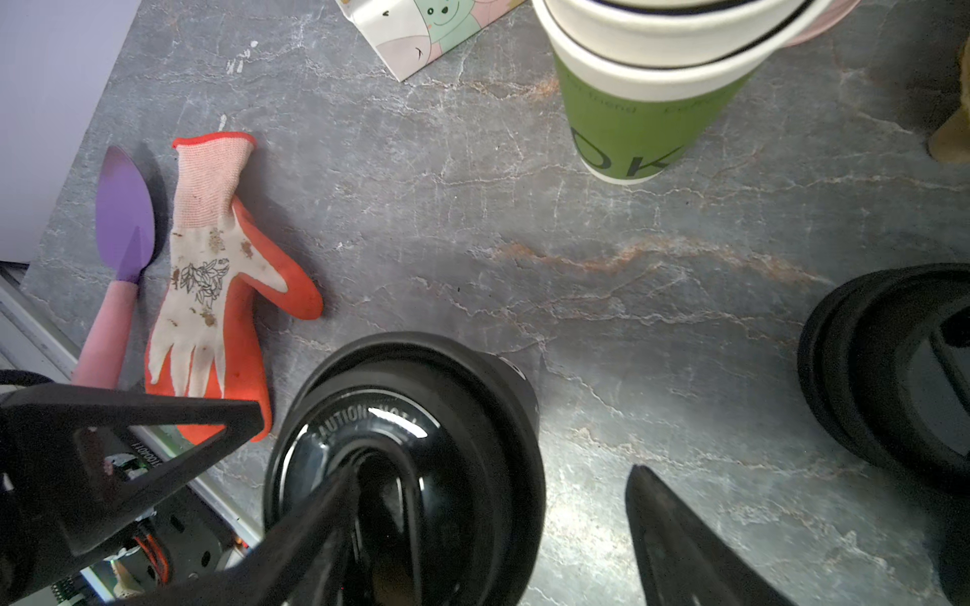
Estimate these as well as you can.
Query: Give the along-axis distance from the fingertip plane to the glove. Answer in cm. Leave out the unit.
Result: 15.6
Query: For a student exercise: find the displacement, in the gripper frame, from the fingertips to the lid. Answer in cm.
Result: left 2.0, up 1.9 and back 0.3
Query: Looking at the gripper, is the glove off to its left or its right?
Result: left
